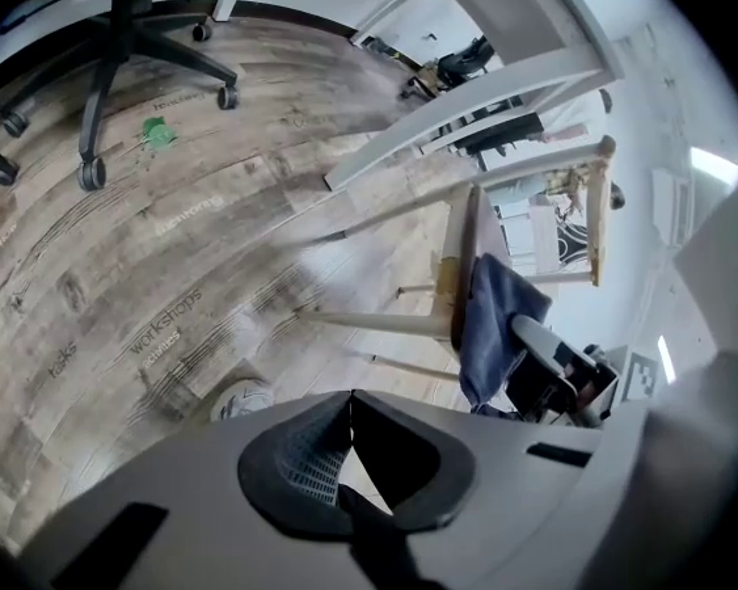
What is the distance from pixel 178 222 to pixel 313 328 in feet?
1.37

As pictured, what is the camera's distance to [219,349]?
13.82 inches

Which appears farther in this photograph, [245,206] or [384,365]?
[384,365]

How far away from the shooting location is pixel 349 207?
25.16 inches

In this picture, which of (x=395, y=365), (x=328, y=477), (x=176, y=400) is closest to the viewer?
(x=328, y=477)

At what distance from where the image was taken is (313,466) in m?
0.07

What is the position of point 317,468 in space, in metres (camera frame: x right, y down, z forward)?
(-0.022, 0.080, 0.071)

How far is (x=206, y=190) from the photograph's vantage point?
333 millimetres

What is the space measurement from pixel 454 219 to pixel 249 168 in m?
0.49

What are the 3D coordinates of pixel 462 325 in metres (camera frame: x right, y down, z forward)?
(0.100, 0.032, 0.202)

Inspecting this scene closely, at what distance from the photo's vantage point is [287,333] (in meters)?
0.47

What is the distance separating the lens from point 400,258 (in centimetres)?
83.4

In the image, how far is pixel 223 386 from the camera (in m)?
0.35

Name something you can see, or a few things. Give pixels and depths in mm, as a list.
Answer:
- cloth (490, 327): 191 mm
- chair (460, 277): 228 mm

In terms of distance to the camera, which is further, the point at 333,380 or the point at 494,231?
the point at 333,380

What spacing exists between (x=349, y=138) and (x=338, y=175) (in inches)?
11.53

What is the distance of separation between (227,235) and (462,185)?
0.51m

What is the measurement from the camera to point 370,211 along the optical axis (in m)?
0.71
